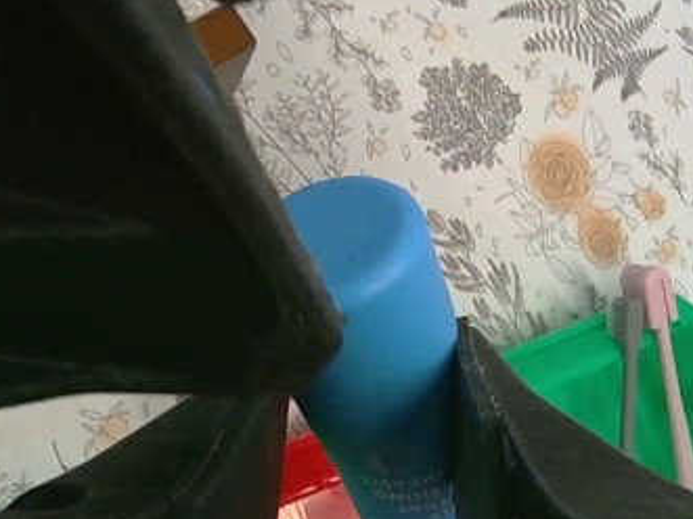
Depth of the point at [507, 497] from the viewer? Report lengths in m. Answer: Roughly 0.075 metres
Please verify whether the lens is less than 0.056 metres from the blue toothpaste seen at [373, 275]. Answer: No
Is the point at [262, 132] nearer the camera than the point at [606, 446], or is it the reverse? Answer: The point at [606, 446]
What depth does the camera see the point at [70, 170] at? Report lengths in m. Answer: Roughly 0.068 metres
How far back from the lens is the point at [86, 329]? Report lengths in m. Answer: Roughly 0.084 metres
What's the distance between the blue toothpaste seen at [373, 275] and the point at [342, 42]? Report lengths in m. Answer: Roughly 0.313 metres
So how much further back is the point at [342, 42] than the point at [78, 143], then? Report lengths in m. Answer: Roughly 0.338 metres
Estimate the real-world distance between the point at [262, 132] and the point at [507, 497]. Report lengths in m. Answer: Roughly 0.325 metres
